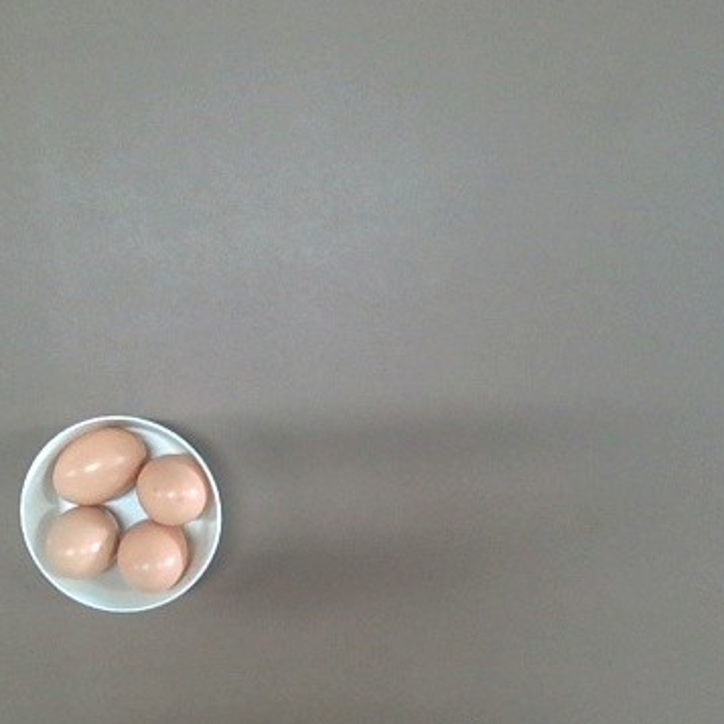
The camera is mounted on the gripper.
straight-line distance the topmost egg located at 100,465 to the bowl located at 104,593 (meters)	0.078
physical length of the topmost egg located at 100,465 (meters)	0.058
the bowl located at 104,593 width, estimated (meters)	0.121
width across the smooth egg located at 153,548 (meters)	0.041
